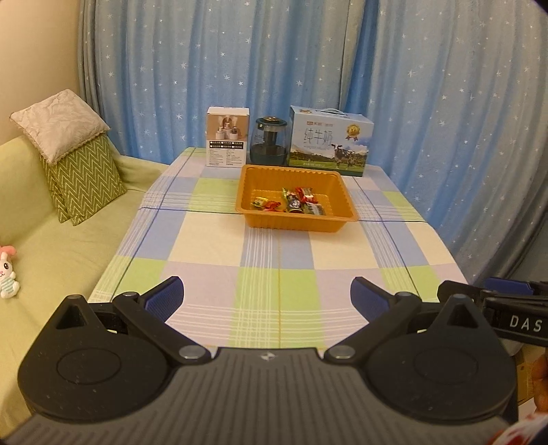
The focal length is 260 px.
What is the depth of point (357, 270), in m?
0.50
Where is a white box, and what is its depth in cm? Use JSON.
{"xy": [227, 140], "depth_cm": 79.2}
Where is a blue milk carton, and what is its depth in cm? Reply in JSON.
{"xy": [331, 140], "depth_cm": 80.1}
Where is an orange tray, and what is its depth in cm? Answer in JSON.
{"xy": [346, 216], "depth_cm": 58.9}
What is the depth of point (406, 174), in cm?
101.4
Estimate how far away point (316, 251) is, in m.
0.55
